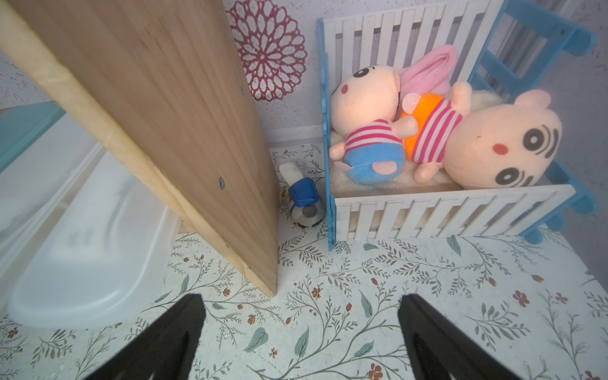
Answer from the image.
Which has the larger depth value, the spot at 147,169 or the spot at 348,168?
The spot at 348,168
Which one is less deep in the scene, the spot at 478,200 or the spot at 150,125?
The spot at 150,125
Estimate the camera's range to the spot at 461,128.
27.0 cm
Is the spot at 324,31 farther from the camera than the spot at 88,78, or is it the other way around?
The spot at 324,31
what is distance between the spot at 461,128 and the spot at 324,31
25.4 cm
